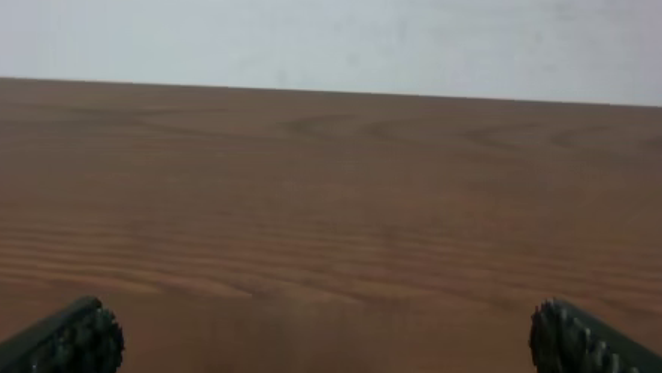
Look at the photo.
Compute the depth of the spot at pixel (418, 41) in camera coordinates. Answer in metres.
Answer:
Close to 0.576m.
What distance is the spot at pixel (185, 185) from the camera at, in metres?
Answer:
Roughly 0.430m.
How far away from the viewer does the spot at pixel (87, 251) sit, in metres?
Answer:
It's 0.357m away.
